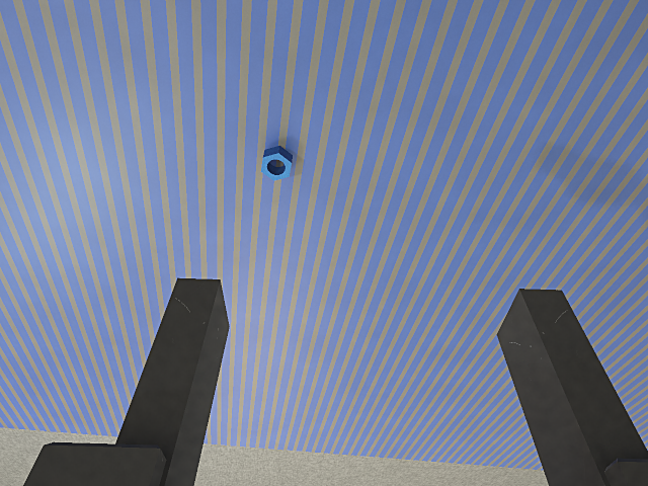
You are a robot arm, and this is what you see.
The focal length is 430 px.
### From the camera, how far is the point at column 286, row 265? (in centimeters) A rough figure will do. Format: JSON
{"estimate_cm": 48}

### camera to the point at column 601, row 129 distance pls
(in centimeters) A rough figure will do. Format: JSON
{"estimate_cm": 37}

### How far from the nut seen at column 274, row 170 is the point at column 286, row 265? (in centimeters) A rough figure will do. Format: JSON
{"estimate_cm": 13}

### Judging from the image, how far is the point at column 141, row 61 from the point at column 336, row 208? (in centimeters) A rough figure will do. Format: JSON
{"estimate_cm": 21}

### Please tell me the depth of the nut seen at column 274, row 170 as seen from the camera. (in centimeters) A rough figure will do. Format: JSON
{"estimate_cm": 39}

### Estimate the camera's range to the point at column 141, row 61. (in centimeters) A rough figure will do. Format: JSON
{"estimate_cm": 33}

### Give the depth of the point at column 397, row 190 relative to the camera. (in centimeters) A rough figure will do. Format: JSON
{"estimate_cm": 41}

